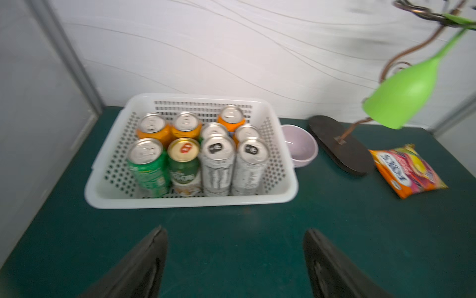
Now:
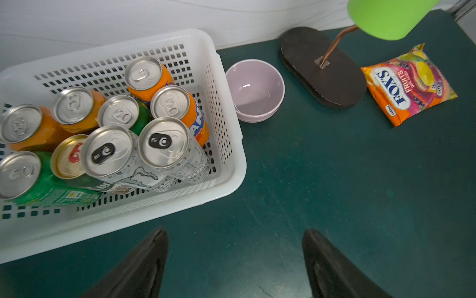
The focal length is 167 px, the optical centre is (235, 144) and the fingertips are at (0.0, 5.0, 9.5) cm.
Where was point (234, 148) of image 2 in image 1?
[287, 173]
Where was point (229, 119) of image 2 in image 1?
[285, 153]
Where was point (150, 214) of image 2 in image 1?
[216, 201]
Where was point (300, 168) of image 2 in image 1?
[327, 213]
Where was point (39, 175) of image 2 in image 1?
[159, 155]
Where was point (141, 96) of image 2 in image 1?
[228, 126]
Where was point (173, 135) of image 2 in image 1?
[260, 148]
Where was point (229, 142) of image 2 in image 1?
[283, 169]
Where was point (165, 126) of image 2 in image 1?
[254, 142]
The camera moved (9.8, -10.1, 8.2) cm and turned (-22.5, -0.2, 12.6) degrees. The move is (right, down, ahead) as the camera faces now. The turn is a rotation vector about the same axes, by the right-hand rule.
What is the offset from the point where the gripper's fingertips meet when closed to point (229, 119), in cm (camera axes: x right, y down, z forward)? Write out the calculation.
In image 1: (285, 153)
Lens distortion: small
With the camera's turn undone = (285, 153) rotated by (22.5, 0.2, -12.6) degrees = (282, 73)
Shift in x = 282 - 229 = 53 px
Pixels from centre = 282 - 235 = 47 px
Depth = (focal length · move right - pixels from centre · move ahead) / shift = (167 · 9.8 - 47 · 8.2) / 53 = (1636.6 - 385.4) / 53 = 1251.2 / 53 = 23.6 cm
Right of the camera ≈ -0.8 cm
Down from the camera ≈ -3.2 cm
Offset = (right, down, depth) - fingertips = (-0.8, -3.2, 23.6) - (0.0, 5.0, 9.5) = (-0.8, -8.2, 14.1) cm
Between the fingers? no
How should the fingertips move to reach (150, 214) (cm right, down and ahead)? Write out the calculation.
In image 1: (216, 201)
Lens distortion: small
With the camera's turn undone = (216, 201) rotated by (22.5, 0.2, -12.6) degrees = (223, 136)
Shift in y = 136 - 214 = -78 px
Pixels from centre = 136 - 144 = -8 px
Depth = (focal length · move down - pixels from centre · move ahead) / shift = (167 · (-10.1) - (-8) · 8.2) / (-78) = (-1686.7 - (-65.6)) / (-78) = -1621.1 / (-78) = 20.8 cm
Right of the camera ≈ -10.6 cm
Down from the camera ≈ 8.2 cm
Offset = (right, down, depth) - fingertips = (-10.6, 8.2, 20.8) - (0.0, 5.0, 9.5) = (-10.6, 3.2, 11.3) cm
Between the fingers? no
